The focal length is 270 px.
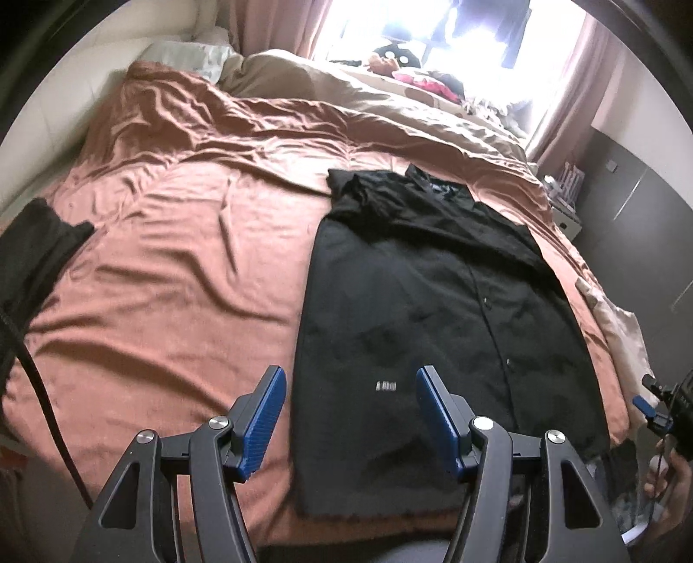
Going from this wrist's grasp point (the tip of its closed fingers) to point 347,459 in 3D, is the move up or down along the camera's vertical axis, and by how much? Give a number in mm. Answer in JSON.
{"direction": "down", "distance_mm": 87}

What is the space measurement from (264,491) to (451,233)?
434 mm

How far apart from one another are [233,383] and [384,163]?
62.8cm

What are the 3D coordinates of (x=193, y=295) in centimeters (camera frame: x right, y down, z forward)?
(-16.1, -0.3, 24.5)

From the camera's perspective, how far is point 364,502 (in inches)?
5.91

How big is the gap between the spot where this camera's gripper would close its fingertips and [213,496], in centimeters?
9.3

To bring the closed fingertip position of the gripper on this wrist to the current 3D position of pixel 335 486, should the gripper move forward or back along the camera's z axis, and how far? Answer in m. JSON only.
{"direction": "forward", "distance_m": 0.026}

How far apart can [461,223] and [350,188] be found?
0.678ft

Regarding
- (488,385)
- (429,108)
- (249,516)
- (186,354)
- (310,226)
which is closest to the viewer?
(249,516)

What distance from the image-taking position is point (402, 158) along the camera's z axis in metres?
0.67

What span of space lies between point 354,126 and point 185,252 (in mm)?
651

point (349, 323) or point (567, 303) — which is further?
point (567, 303)

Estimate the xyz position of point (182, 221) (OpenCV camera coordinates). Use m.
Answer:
(-0.234, -0.110, 0.313)

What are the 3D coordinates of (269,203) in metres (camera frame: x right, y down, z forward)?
(-0.123, -0.150, 0.388)

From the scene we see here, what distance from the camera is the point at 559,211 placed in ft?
3.83

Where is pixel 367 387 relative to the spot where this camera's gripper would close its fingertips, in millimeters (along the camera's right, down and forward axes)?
(18, 43, 90)

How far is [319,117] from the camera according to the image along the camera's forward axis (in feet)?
2.20

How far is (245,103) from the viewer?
61.0 centimetres

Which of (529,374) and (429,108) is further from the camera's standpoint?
(429,108)

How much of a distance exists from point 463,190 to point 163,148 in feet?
2.46

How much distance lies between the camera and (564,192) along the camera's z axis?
121.2 centimetres

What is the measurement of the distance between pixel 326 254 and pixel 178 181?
1.088 feet

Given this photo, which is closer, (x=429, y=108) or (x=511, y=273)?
(x=511, y=273)

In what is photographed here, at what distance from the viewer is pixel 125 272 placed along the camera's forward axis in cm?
23.2

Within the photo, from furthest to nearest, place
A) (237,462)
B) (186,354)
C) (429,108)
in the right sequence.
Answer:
(429,108) → (186,354) → (237,462)

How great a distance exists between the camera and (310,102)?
2.219 ft

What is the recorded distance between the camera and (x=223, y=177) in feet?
1.36
